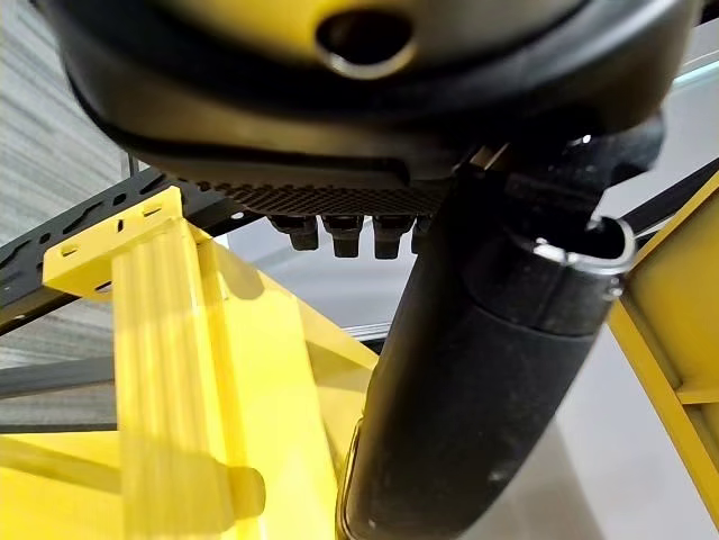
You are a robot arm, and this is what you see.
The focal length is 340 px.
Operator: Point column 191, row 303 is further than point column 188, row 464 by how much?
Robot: 26 mm
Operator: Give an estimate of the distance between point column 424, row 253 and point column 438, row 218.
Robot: 7 mm
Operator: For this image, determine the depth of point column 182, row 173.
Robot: 61 mm
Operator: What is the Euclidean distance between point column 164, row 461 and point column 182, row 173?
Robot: 127 mm
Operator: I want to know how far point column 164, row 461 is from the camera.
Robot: 135 mm
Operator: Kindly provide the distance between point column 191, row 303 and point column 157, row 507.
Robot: 83 mm
